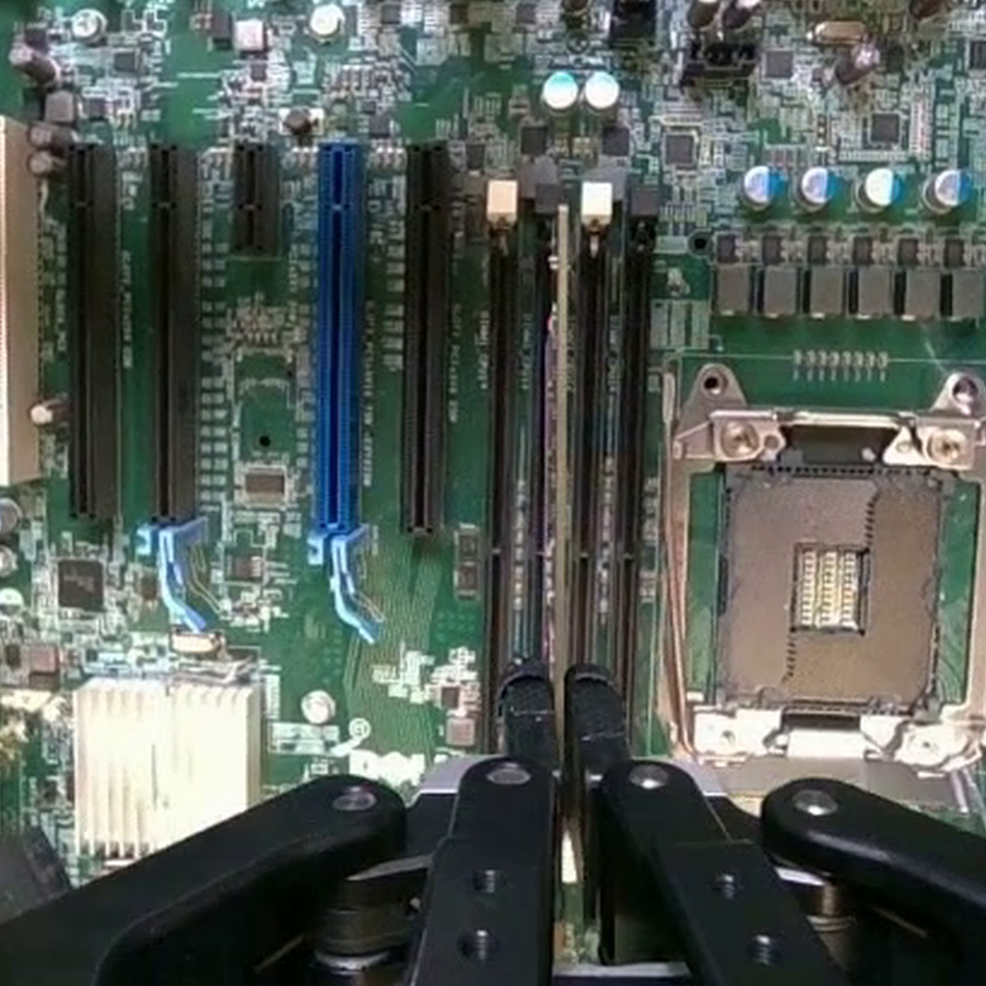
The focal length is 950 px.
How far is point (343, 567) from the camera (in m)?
0.218
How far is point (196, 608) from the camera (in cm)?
23.7
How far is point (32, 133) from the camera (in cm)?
22.0
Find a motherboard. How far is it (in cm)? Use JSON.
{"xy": [256, 333], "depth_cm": 23.1}
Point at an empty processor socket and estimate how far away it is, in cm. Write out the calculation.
Location: (830, 589)
Endpoints: (823, 709), (834, 475)
Span in the image = √((834 - 823)² + (709 - 475)²) = 234 px
Real span ≈ 5.5 cm
Depth = focal length · real span / span in the image = 950 · 5.5 / 234 = 22.3 cm
